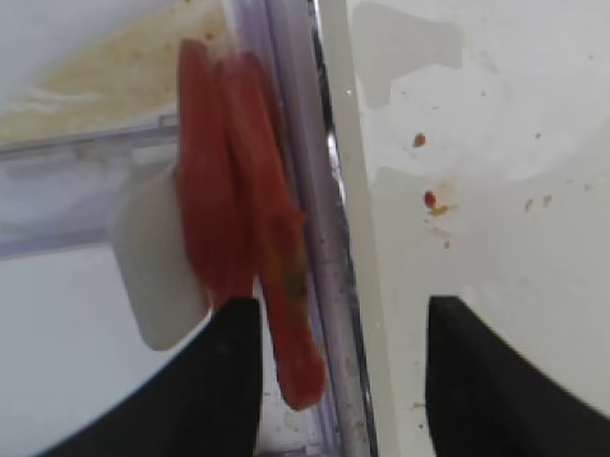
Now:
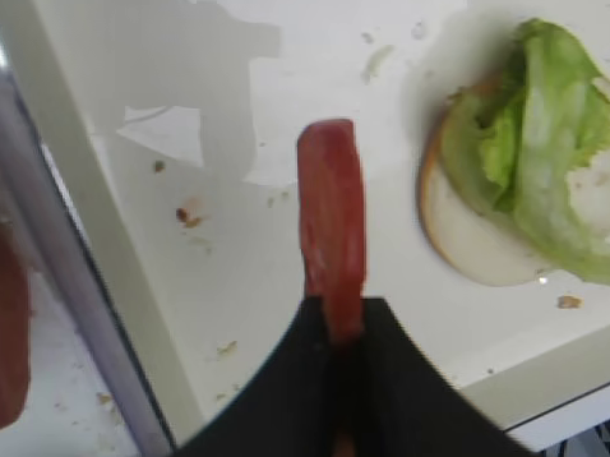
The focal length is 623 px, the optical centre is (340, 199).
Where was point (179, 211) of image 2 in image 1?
[428, 194]
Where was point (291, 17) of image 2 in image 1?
out of view
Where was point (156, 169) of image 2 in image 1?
[416, 143]
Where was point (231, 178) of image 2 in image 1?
[493, 168]
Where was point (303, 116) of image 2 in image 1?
[593, 112]
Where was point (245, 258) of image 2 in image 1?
[483, 261]
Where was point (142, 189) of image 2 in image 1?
[396, 163]
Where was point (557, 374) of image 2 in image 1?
out of view
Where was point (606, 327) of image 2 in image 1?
out of view
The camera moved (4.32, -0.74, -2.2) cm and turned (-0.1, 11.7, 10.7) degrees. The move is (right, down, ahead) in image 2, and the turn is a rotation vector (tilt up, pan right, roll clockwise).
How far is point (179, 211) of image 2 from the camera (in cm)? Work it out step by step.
In image 1: (428, 194)
Lens distortion: small
Without the rotation = (428, 194) rotated by (0.1, -11.7, -10.7) degrees = (298, 189)
Shift in x = 298 - 179 = 119 px
Pixels from centre = 298 - 340 = -42 px
Depth = (focal length * move right - pixels from centre * move ahead) / shift = (623 * 4.32 - (-42) * (-2.2)) / 119 = (2691.36 - 92.4) / 119 = 2598.96 / 119 = 21.8 cm
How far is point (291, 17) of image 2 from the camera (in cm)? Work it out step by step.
In image 1: out of view, so can't triangulate
Depth ~ 20.6 cm
